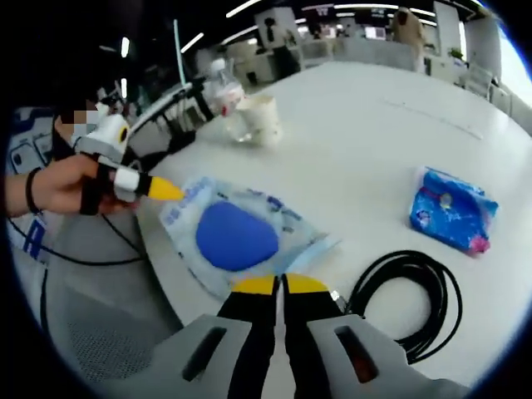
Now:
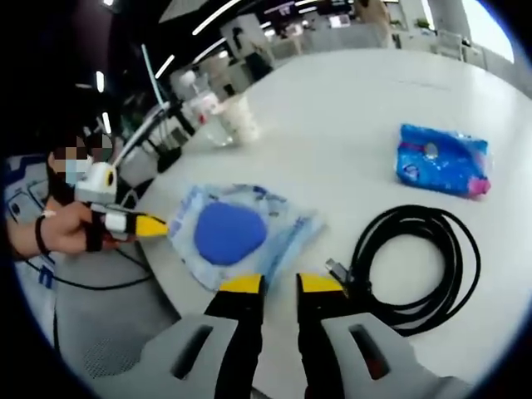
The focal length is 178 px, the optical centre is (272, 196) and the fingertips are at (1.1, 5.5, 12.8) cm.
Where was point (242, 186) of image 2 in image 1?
[256, 193]
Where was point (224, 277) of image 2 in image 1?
[229, 282]
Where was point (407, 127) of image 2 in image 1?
[430, 174]
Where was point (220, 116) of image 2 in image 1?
[244, 113]
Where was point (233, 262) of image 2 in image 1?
[238, 269]
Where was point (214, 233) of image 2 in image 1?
[219, 234]
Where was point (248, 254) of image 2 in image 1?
[257, 265]
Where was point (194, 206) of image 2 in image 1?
[200, 199]
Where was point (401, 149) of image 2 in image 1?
[419, 193]
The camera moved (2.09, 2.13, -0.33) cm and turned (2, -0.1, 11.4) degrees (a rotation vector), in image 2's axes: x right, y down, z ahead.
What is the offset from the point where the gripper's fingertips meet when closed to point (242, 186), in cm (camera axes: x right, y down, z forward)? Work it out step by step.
Same point in image 1: (256, 193)
Lens distortion: small
With the camera's turn undone = (256, 193) rotated by (-2, 0.1, -11.4) degrees = (257, 202)
Disparity in y = 202 - 186 = 16 px
Pixels from centre = 202 - 196 = 6 px
Depth = (focal length × move down - pixels from centre × move ahead) / disparity = (178 × 2.13 - 6 × (-0.33)) / 16 = (379.14 - (-1.98)) / 16 = 381.12 / 16 = 23.8 cm
Right of the camera = (x - centre x) × depth / focal length = (242 - 272) × 23.8 / 178 = -4.0 cm
Down from the camera = (y - centre y) × depth / focal length = (186 - 196) × 23.8 / 178 = -1.3 cm
From the fingertips = (right, down, depth) - fingertips = (-4.0, -1.3, 23.8) - (1.1, 5.5, 12.8) = (-5.1, -6.8, 11.0) cm
Between the fingers? no
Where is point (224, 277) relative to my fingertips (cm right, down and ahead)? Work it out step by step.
Same point in image 1: (229, 282)
Lens distortion: small
With the camera's turn undone = (229, 282) rotated by (-2, 0.1, -11.4) degrees = (247, 297)
Disparity in x = 247 - 224 = 23 px
Pixels from centre = 247 - 272 = -25 px
Depth = (focal length × move right - pixels from centre × move ahead) / disparity = (178 × 2.09 - (-25) × (-0.33)) / 23 = (372.02 - 8.25) / 23 = 363.77 / 23 = 15.8 cm
Right of the camera ≈ -4.7 cm
Down from the camera ≈ 8.0 cm
From the fingertips = (right, down, depth) - fingertips = (-4.7, 8.0, 15.8) - (1.1, 5.5, 12.8) = (-5.8, 2.5, 3.0) cm
Between the fingers? no
